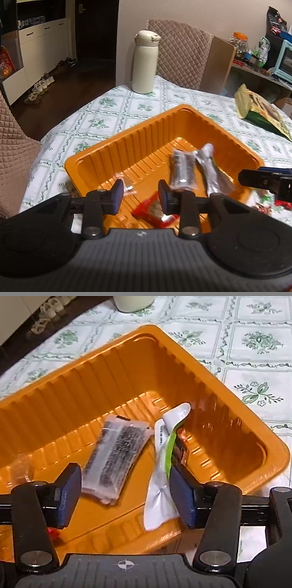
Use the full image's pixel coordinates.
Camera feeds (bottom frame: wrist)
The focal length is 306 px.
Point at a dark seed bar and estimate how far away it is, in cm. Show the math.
Position in the image: (118, 454)
Opposite edges: (94, 448), (132, 467)
Size in the image = sqrt((132 - 94)^2 + (467 - 448)^2) = 42 px
Real size: about 3.9 cm
Depth = focal length * real size / size in the image = 306 * 3.9 / 42 = 28.4 cm
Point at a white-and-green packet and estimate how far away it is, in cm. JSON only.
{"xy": [164, 454], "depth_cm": 25.1}
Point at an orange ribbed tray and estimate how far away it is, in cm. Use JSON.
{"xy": [65, 396], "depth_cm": 31.9}
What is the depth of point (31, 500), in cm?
8.4
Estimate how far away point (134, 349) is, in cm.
32.1
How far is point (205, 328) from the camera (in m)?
0.400
